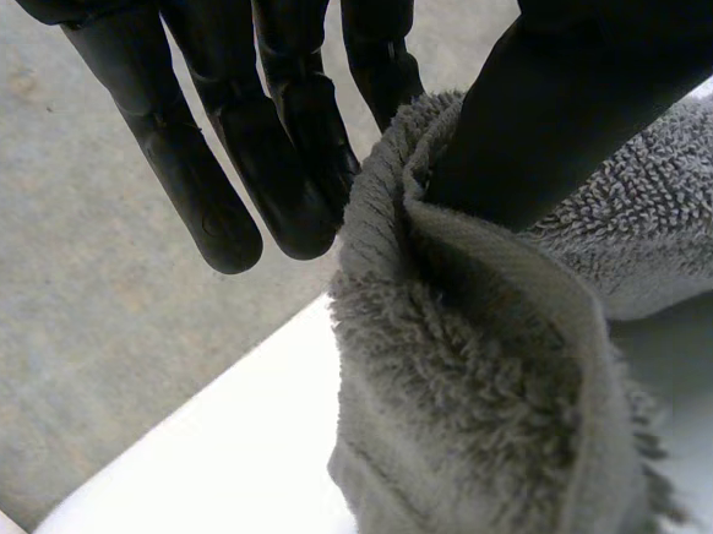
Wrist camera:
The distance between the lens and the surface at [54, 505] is 58.0 centimetres.
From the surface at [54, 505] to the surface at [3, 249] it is 31.2 centimetres.
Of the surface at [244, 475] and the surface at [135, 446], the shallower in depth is the surface at [244, 475].
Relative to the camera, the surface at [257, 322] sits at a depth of 65.1 centimetres.
